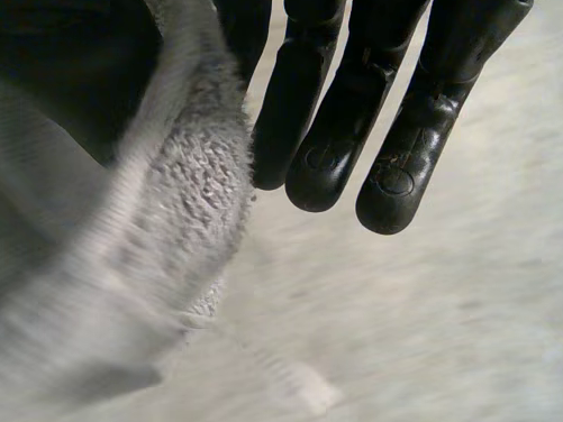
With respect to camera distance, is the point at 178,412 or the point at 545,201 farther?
the point at 545,201

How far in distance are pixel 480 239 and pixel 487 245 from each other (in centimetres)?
1.4

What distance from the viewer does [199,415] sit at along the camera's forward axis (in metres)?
0.536

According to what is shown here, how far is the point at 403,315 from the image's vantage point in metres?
0.629

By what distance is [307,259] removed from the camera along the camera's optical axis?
0.604m

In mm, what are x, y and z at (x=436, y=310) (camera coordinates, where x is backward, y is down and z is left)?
(-646, 143, -221)

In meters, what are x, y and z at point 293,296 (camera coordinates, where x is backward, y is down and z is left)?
(-0.590, 0.114, -0.016)

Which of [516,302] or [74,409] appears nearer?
[74,409]

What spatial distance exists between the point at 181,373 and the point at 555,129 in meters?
0.722

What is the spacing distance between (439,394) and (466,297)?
0.143 meters

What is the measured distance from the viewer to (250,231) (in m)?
0.587

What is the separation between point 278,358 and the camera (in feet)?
1.877

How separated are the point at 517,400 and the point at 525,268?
19.4 cm

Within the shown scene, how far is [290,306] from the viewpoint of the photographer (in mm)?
586

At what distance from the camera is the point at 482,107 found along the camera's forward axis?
0.743 metres

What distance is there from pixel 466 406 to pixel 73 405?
1.732 feet

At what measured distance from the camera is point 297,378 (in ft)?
1.888

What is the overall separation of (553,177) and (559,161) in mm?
34

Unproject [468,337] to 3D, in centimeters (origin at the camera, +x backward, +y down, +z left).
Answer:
(-65.2, 18.3, -26.8)

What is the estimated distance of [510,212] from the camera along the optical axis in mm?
718
